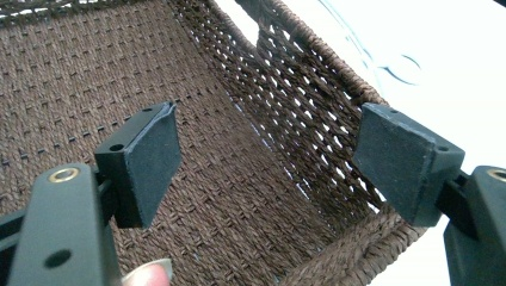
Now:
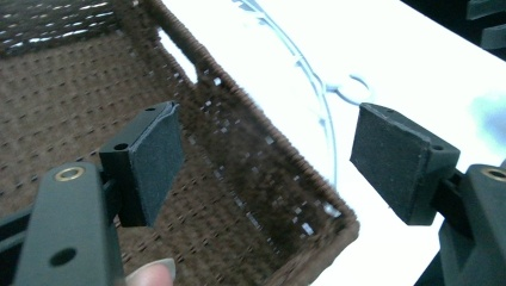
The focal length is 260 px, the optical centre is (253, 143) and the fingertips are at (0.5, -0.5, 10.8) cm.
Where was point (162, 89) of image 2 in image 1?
[208, 55]
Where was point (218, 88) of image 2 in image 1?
[287, 42]
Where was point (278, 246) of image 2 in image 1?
[328, 220]
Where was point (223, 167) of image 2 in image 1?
[271, 136]
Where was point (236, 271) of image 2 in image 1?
[287, 240]
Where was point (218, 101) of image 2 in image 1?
[282, 59]
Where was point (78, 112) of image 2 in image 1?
[125, 73]
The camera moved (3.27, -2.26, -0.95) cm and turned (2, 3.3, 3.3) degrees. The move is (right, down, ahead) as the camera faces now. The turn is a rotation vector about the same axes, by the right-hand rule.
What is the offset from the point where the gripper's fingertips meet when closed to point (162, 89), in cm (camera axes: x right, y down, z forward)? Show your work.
Match in image 1: (208, 55)
Lens distortion: small
Corrected for the turn = (208, 55) rotated by (-2, -3.3, -3.3) degrees = (188, 67)
Shift in x = 188 − 162 = 26 px
Pixels from centre = 188 − 253 = -65 px
Depth = (focal length × move right − pixels from centre × move ahead) / shift = (260 × 3.27 − (-65) × (-0.95)) / 26 = (850.2 − 61.75) / 26 = 788.45 / 26 = 30.3 cm
Right of the camera = (x − centre x) × depth / focal length = (162 − 253) × 30.3 / 260 = -10.6 cm
Down from the camera = (y − centre y) × depth / focal length = (89 − 143) × 30.3 / 260 = -6.3 cm
From the fingertips = (right, down, depth) − fingertips = (-10.6, -6.3, 30.3) − (0.5, -0.5, 10.8) = (-11.1, -5.8, 19.5) cm
Between the fingers? no
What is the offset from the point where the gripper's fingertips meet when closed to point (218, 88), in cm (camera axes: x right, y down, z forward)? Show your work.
Match in image 1: (287, 42)
Lens distortion: small
Corrected for the turn = (287, 42) rotated by (-2, -3.3, -3.3) degrees = (266, 51)
Shift in x = 266 − 218 = 48 px
Pixels from centre = 266 − 253 = 13 px
Depth = (focal length × move right − pixels from centre × move ahead) / shift = (260 × 3.27 − 13 × (-0.95)) / 48 = (850.2 − (-12.35)) / 48 = 862.55 / 48 = 18.0 cm
Right of the camera = (x − centre x) × depth / focal length = (218 − 253) × 18.0 / 260 = -2.4 cm
Down from the camera = (y − centre y) × depth / focal length = (88 − 143) × 18.0 / 260 = -3.8 cm
From the fingertips = (right, down, depth) − fingertips = (-2.4, -3.8, 18.0) − (0.5, -0.5, 10.8) = (-2.9, -3.3, 7.2) cm
Between the fingers? no
